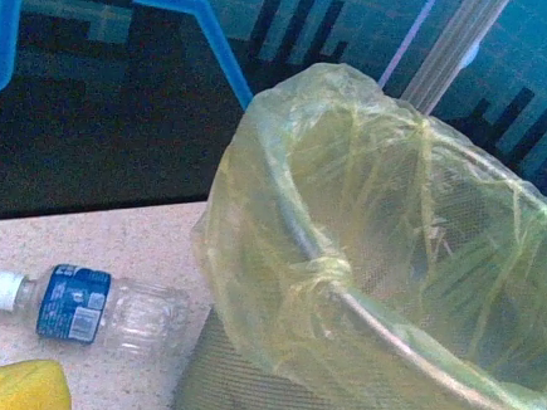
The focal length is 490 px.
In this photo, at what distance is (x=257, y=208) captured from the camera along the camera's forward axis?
23.5cm

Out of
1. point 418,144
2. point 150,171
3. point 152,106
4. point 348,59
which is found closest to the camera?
point 418,144

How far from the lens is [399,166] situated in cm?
40.6

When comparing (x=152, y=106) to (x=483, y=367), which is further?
(x=152, y=106)

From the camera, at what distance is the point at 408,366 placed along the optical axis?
196 millimetres

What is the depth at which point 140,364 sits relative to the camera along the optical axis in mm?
455

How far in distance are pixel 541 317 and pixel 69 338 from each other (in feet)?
1.242

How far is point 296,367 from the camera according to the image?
232 mm

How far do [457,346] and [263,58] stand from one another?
0.359 meters

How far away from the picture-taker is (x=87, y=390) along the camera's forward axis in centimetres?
41.7

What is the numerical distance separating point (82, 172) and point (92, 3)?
0.186 meters

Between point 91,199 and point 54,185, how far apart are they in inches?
1.90

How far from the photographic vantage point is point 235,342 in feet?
0.839

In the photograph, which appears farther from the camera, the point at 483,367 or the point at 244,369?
the point at 483,367

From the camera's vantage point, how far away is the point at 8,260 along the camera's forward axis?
18.84 inches

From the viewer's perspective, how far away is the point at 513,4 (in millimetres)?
623

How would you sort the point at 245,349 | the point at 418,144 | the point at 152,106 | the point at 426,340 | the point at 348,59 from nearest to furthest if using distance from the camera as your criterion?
the point at 426,340, the point at 245,349, the point at 418,144, the point at 152,106, the point at 348,59

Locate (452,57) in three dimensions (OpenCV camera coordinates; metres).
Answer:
(0.251, -0.207, 0.674)

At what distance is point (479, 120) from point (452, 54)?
0.100 meters

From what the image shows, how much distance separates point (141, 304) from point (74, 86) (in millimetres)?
207

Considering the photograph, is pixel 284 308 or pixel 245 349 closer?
pixel 284 308

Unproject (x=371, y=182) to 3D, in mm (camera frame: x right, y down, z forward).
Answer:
(84, -19, 415)

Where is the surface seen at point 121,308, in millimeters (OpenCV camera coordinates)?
(-128, 88, 421)
